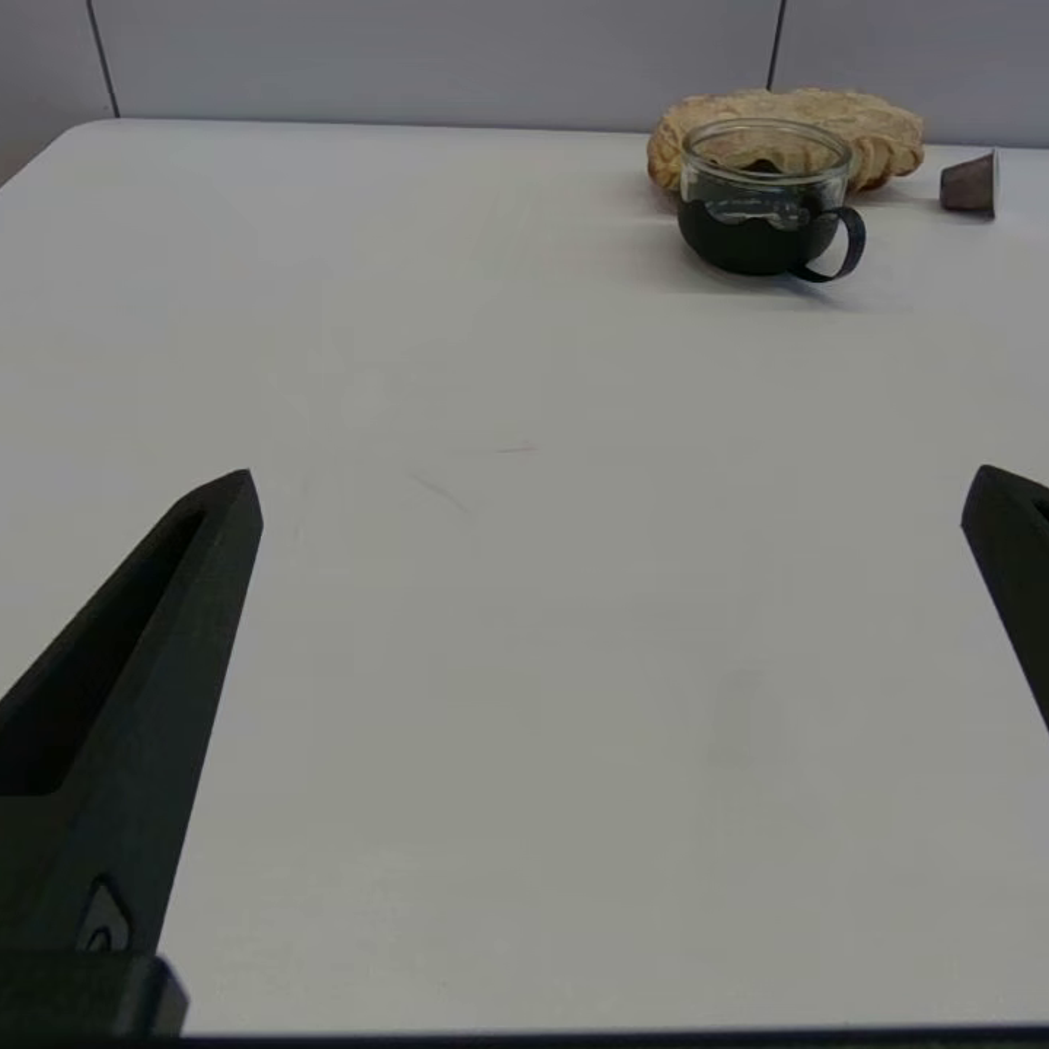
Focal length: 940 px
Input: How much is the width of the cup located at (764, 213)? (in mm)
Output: 71mm.
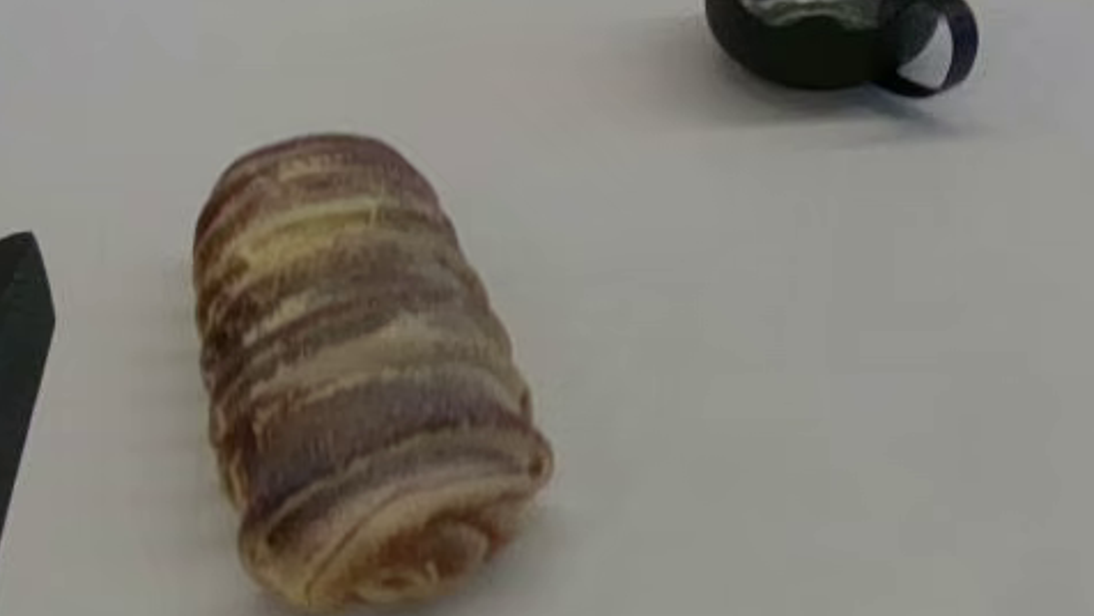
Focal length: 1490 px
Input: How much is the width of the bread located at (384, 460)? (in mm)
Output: 66mm.
